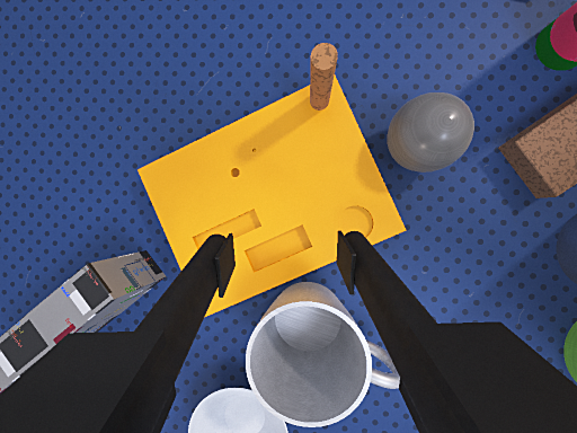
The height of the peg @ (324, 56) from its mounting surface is 6.8 centimeters.
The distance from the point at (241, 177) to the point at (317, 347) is 19.2 centimeters.
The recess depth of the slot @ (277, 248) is 0.7 centimeters.
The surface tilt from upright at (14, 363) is 90 degrees.
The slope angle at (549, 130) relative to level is 0 degrees.
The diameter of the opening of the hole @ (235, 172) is 0.9 centimeters.
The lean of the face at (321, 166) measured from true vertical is 90 degrees.
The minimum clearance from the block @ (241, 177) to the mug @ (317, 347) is 0.7 centimeters.
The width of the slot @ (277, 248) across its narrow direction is 2.4 centimeters.
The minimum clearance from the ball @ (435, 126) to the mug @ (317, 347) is 13.3 centimeters.
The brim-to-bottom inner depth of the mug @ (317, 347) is 8.0 centimeters.
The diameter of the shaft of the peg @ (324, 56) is 1.9 centimeters.
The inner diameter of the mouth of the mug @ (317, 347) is 8.5 centimeters.
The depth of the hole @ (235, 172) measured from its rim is 0.6 centimeters.
